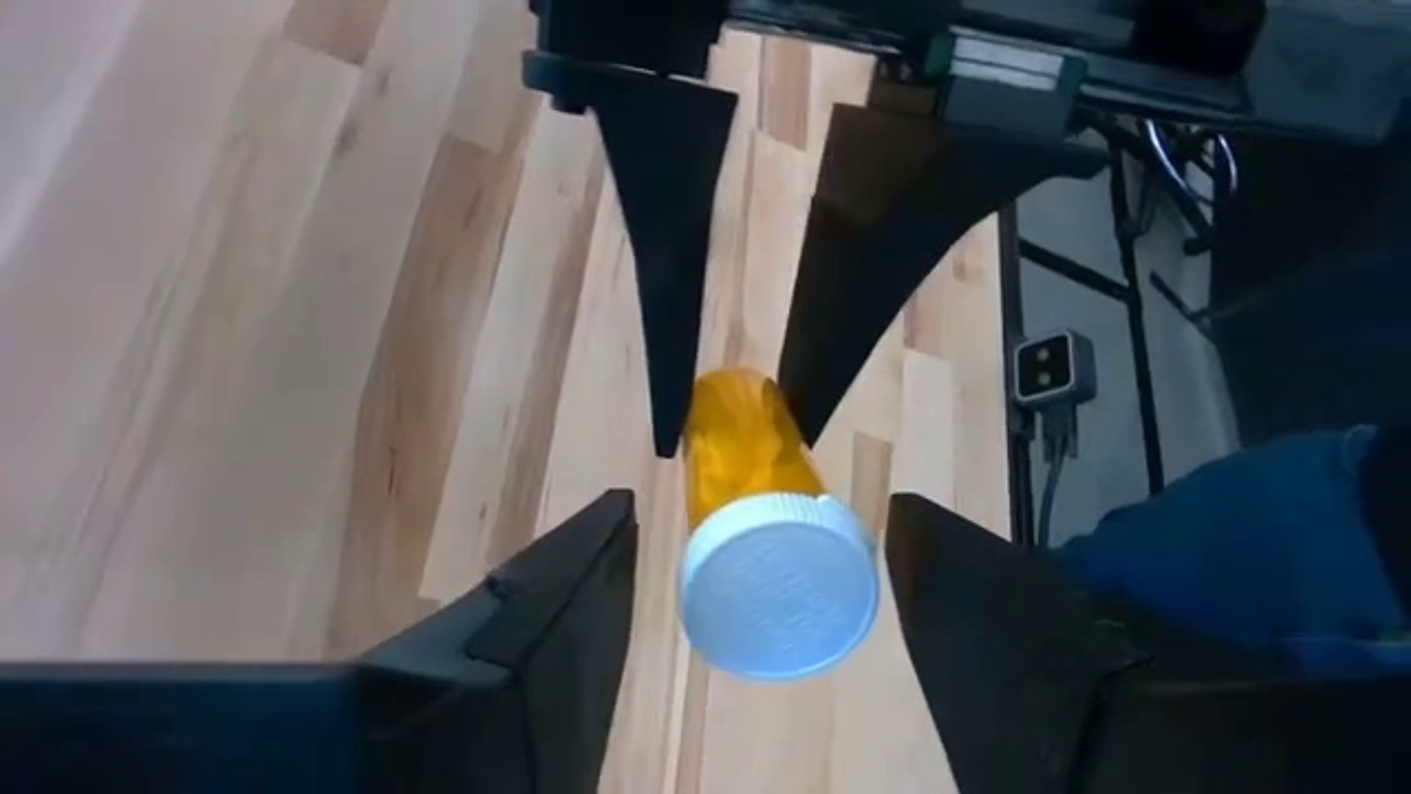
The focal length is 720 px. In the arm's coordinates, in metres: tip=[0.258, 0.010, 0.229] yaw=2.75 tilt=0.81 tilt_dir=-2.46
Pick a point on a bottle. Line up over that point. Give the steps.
Bottle: at (761, 541)
Spot straight below the gripper: (776, 527)
Gap right in the picture: about -0.007 m
Gap up in the picture: about -0.003 m
Picture right, in the arm's axes = (cos(yaw), sin(yaw)) = (cos(2.75), sin(2.75)) = (-0.924, 0.382)
Picture up, in the arm's axes = (-sin(yaw), cos(yaw)) = (-0.382, -0.924)
Move = gap right * picture right + gap up * picture up = -0.007 * (-0.924, 0.382) + (-0.003) * (-0.382, -0.924) = (0.008, 0.000) m
Target = tip + move = (0.258, 0.010) + (0.008, 0.000) = (0.266, 0.010) m
Distance to move = sqrt(0.008^2 + 0.000^2) = 0.008 m
Lined up to begin with (within 0.02 m)? 0.008 < 0.02, so yes
